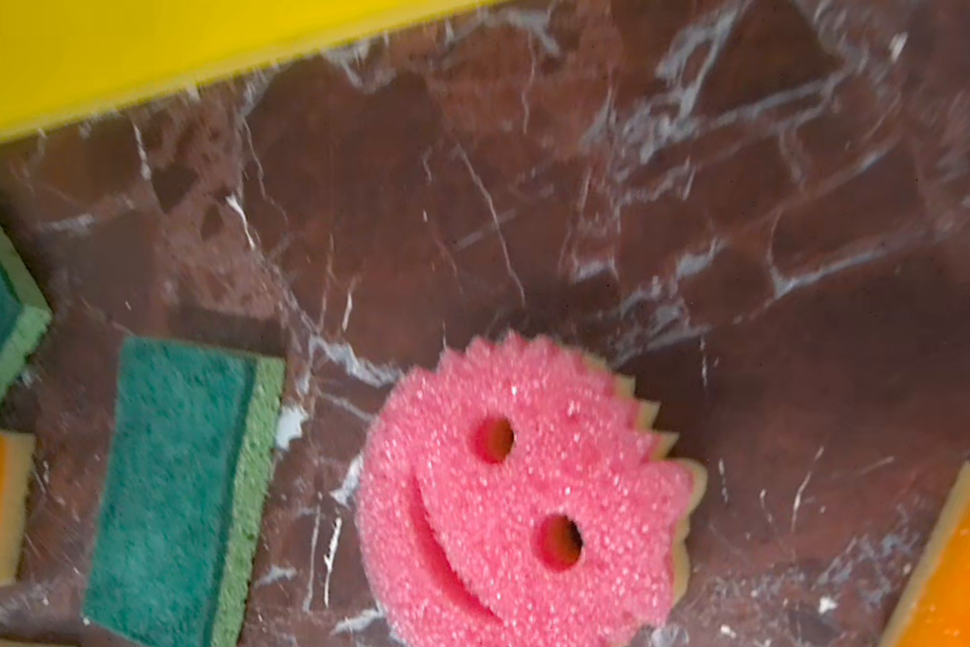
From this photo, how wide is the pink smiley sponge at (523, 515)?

10 cm

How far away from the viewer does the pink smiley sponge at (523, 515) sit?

19 cm

